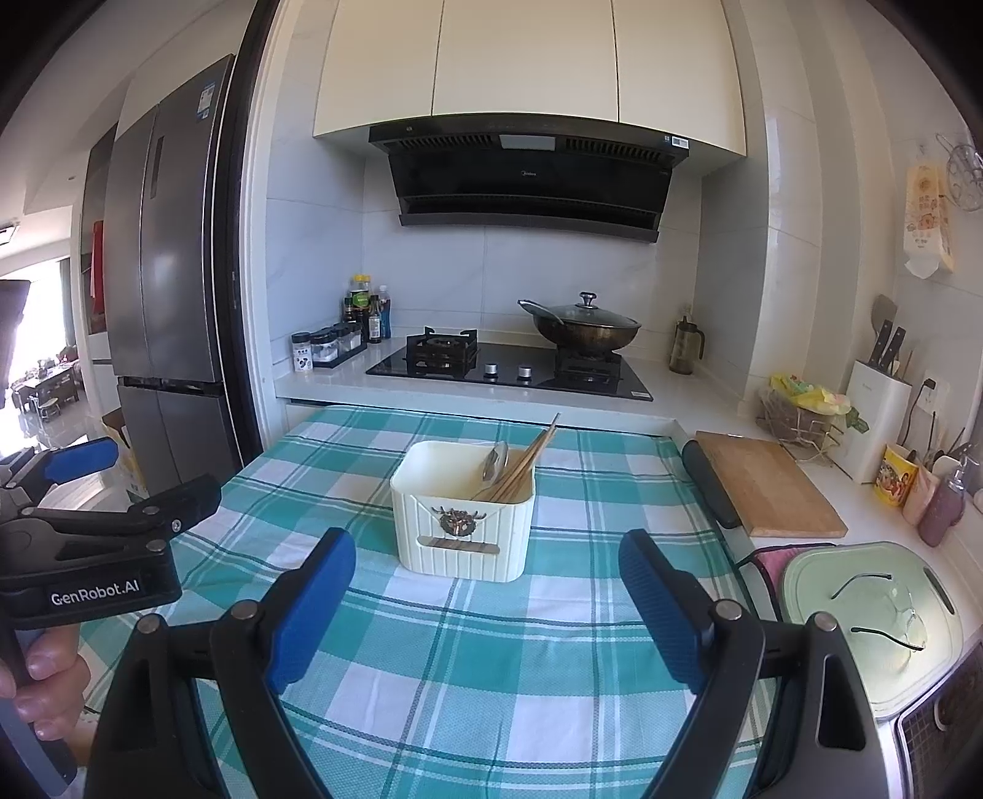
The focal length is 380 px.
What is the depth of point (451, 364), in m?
1.045
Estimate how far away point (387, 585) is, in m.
0.420
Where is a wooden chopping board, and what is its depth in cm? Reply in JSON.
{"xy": [776, 503], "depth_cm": 44.4}
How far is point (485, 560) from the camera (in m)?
0.421
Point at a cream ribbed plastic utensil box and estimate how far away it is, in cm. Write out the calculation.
Position in the image: (448, 533)
Edge pixels: (391, 501), (531, 516)
Apparent span = √((531 - 391)² + (516 - 501)²) = 141 px
Real span ≈ 15.3 cm
Depth = focal length · real span / apparent span = 380 · 15.3 / 141 = 41.2 cm
